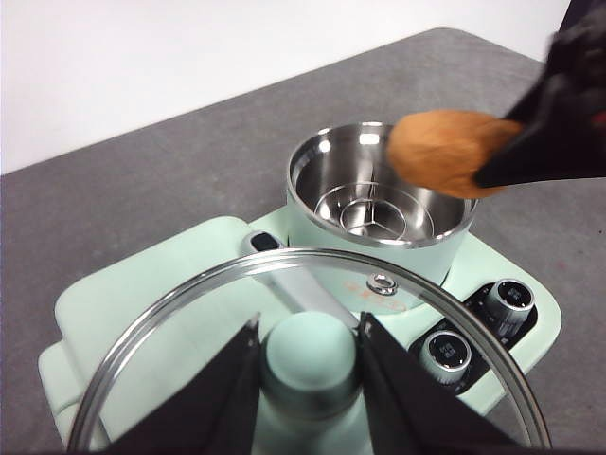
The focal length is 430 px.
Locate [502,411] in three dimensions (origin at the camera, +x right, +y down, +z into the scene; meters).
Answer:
(0.160, 0.153, 0.361)

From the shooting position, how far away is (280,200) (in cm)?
54.2

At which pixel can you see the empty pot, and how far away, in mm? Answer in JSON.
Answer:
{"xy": [379, 199], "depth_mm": 424}

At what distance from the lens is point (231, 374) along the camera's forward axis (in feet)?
0.291

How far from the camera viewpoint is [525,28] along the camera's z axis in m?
1.237

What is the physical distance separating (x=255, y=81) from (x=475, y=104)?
0.376 m

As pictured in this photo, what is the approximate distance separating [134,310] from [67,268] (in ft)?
0.608

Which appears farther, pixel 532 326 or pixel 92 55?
pixel 92 55

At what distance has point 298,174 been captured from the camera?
1.215ft

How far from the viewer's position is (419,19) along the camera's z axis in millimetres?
921

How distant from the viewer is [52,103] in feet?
1.814

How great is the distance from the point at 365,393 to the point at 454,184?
18.1 cm

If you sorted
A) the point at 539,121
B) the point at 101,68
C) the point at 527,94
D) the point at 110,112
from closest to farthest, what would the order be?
the point at 539,121 → the point at 527,94 → the point at 101,68 → the point at 110,112

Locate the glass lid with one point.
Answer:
(311, 356)

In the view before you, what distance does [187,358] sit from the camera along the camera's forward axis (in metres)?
0.293

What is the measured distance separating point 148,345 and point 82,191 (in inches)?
12.80

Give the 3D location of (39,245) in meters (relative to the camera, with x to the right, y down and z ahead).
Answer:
(-0.298, 0.020, 0.476)

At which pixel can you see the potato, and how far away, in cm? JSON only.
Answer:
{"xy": [445, 153], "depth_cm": 24.7}

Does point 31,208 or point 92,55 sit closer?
point 31,208

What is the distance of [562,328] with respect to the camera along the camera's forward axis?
423mm
